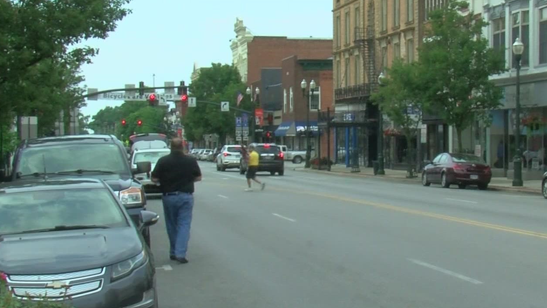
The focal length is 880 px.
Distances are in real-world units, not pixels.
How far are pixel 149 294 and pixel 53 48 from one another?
40.7 ft

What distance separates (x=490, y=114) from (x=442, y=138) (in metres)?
8.71

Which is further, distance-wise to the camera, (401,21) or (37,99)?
(401,21)

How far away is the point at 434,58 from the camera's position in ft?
125

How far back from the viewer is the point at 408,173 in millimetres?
46171

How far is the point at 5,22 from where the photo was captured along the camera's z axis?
62.6 feet

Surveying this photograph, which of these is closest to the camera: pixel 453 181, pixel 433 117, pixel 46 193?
pixel 46 193

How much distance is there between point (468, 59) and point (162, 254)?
2624 centimetres

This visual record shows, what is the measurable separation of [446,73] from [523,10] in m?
5.87

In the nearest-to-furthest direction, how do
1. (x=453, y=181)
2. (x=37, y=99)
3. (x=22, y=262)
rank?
(x=22, y=262) → (x=37, y=99) → (x=453, y=181)

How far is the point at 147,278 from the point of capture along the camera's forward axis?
8.35 m

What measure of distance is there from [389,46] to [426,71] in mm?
19830

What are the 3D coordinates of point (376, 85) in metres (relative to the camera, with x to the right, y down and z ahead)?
(6.99, -4.61, 59.54)

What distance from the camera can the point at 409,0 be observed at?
54414 millimetres

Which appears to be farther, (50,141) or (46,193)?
(50,141)

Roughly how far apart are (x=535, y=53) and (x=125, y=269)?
34.9 metres

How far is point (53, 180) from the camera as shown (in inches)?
412

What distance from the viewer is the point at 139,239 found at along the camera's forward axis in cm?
898

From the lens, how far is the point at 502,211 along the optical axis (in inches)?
855

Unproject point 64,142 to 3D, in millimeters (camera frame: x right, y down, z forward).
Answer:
(-3680, -208, 15699)

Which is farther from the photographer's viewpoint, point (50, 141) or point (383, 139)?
point (383, 139)

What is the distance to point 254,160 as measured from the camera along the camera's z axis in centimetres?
3204

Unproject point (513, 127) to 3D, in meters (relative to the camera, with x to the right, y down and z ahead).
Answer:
(11.46, -1.27, 41.75)
